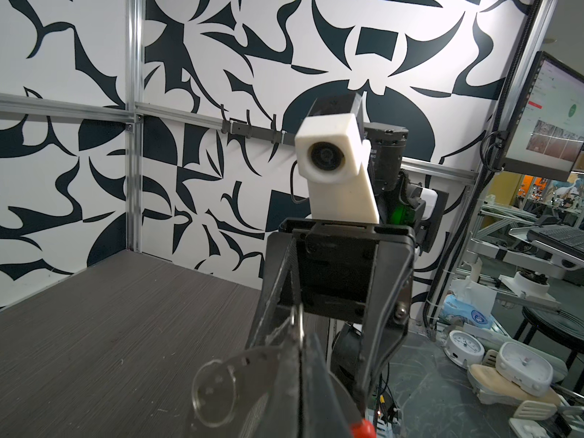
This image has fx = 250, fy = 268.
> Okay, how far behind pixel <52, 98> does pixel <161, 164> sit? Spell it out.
twenty-five centimetres
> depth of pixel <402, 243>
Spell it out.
fifteen centimetres
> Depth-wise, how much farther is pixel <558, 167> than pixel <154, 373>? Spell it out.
eight centimetres
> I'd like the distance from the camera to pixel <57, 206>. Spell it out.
sixty-five centimetres
